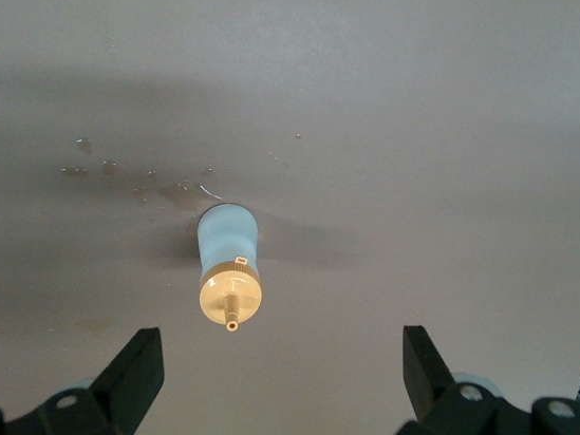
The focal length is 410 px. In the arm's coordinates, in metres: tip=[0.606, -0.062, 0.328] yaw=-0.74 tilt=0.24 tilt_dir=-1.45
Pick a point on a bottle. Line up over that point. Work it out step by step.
Bottle: at (227, 228)
Spot straight below the gripper: (245, 159)
Error right in the image ~ -0.025 m
Error up in the image ~ -0.063 m
Image right, in the arm's axes = (cos(yaw), sin(yaw)) = (cos(-0.74), sin(-0.74)) = (0.738, -0.674)
Image up, in the arm's axes = (-sin(yaw), cos(yaw)) = (0.674, 0.738)
Move = error right * image right + error up * image up = -0.025 * (0.738, -0.674) + (-0.063) * (0.674, 0.738) = (-0.061, -0.030) m
Target = tip + move = (0.606, -0.062) + (-0.061, -0.030) = (0.545, -0.092) m
Distance to move = sqrt((-0.061)**2 + (-0.030)**2) = 0.068 m
Lined up before the move (within 0.02 m)? 0.068 >= 0.02, so no
